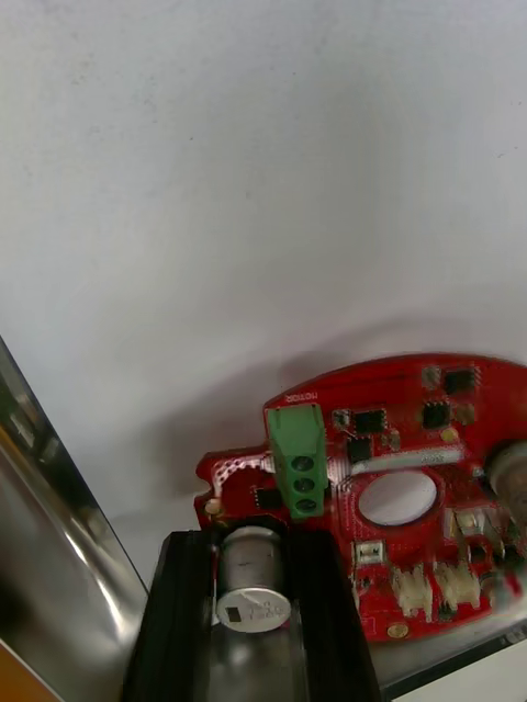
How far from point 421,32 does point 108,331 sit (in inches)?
3.25

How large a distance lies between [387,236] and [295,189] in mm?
24

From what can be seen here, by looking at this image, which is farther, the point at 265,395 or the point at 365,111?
the point at 265,395

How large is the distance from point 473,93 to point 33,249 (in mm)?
91

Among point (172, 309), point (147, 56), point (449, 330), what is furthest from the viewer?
point (449, 330)

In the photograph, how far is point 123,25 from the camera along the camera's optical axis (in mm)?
68

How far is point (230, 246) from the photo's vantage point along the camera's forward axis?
0.087 metres

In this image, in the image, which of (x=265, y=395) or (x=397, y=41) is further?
(x=265, y=395)

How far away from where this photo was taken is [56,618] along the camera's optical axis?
0.115 meters

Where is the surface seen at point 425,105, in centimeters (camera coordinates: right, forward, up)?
(3.4, 8.4, 4.6)

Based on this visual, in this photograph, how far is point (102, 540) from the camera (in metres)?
0.112

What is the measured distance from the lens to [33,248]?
7.9cm

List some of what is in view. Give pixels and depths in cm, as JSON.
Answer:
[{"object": "white liner", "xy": [265, 163], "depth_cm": 8.2}]

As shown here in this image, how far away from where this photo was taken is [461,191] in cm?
9.4

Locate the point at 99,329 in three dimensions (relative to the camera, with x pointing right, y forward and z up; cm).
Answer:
(-3.1, 8.8, 0.2)

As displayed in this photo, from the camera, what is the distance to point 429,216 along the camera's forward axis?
9.5 cm

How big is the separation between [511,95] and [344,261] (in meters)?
0.047

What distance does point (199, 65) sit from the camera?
0.072m
